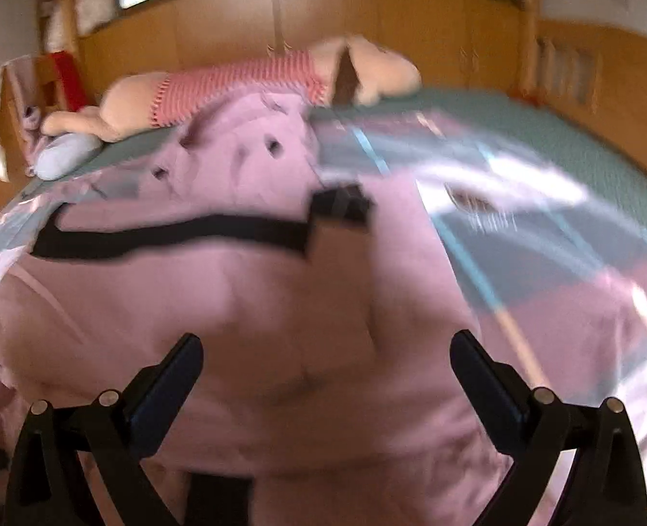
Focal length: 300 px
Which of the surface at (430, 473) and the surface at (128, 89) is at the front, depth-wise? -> the surface at (430, 473)
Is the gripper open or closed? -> Open
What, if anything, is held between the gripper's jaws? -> Nothing is gripped
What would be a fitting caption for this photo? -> A pink hooded garment with black trim lies spread on a bed, with a doll-like plush toy behind it.
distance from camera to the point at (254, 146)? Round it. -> 35 centimetres
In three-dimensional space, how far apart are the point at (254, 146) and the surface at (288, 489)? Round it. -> 35 centimetres
